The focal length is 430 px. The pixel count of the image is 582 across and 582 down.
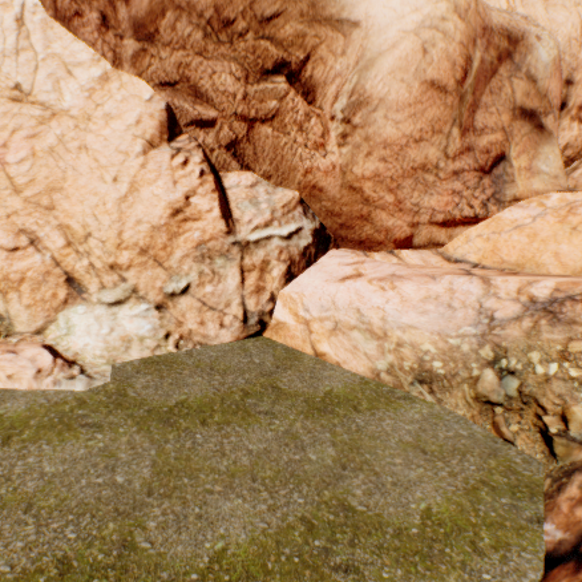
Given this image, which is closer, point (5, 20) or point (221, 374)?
point (221, 374)

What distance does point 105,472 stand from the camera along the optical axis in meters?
5.74

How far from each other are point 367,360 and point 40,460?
6552 millimetres

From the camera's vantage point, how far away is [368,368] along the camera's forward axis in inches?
375

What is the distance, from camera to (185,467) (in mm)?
6117

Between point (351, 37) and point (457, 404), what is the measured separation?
30.4ft

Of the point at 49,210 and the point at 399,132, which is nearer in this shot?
the point at 49,210

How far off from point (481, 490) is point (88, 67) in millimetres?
12936

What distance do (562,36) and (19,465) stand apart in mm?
19067

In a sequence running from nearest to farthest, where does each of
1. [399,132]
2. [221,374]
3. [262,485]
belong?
[262,485], [221,374], [399,132]

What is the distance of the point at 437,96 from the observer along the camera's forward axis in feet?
36.4

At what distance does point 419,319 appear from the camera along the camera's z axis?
30.9 ft

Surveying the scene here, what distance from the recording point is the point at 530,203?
41.6ft

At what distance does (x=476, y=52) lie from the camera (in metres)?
11.5

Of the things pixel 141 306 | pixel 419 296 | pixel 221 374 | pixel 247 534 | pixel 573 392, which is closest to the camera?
pixel 247 534

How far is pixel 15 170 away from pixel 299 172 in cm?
713

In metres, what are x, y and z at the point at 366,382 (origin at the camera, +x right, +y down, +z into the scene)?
(1.58, 1.99, 9.36)

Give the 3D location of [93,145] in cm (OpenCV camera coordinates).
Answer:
(-496, -362, 1029)

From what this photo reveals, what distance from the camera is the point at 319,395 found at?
8.62 m

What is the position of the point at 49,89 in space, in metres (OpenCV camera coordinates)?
(-6.29, -5.22, 10.64)

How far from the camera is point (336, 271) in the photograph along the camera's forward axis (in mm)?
11468

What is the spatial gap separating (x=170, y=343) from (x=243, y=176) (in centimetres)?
533

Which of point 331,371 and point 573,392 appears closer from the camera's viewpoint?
point 573,392
